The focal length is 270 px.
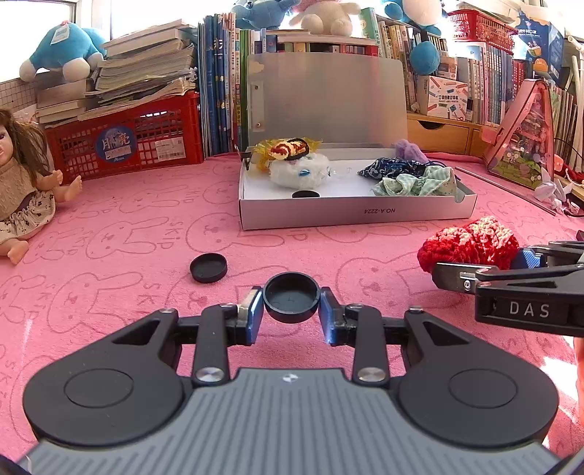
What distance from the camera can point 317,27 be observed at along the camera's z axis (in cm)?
45.3

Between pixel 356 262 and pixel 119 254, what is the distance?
0.783 ft

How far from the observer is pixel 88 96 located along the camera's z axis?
37.2 centimetres

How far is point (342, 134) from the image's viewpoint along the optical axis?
49.9 cm

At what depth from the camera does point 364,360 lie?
0.067 m

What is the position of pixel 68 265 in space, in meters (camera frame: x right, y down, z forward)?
(-0.248, 0.039, 0.225)

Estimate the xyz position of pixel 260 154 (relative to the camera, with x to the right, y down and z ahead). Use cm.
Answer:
(-4.7, -11.2, 39.5)

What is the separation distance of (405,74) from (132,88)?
0.573 m

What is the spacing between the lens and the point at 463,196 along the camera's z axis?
0.306 meters

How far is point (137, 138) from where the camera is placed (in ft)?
1.488

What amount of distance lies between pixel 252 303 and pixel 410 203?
0.745 feet

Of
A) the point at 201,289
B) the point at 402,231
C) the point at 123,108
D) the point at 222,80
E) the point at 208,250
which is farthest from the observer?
the point at 222,80

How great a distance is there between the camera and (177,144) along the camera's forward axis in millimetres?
471

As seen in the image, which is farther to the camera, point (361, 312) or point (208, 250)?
point (208, 250)

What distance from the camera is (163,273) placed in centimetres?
22.4

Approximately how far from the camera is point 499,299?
0.105 metres

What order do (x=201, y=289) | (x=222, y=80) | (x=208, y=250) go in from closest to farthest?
(x=201, y=289) → (x=208, y=250) → (x=222, y=80)

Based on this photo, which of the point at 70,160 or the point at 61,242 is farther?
the point at 70,160

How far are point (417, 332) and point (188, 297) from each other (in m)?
0.176

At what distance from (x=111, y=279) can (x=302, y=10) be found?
25.26 inches

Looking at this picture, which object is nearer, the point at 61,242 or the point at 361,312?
the point at 361,312

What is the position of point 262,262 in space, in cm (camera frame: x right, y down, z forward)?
(-2.6, 2.9, 24.0)
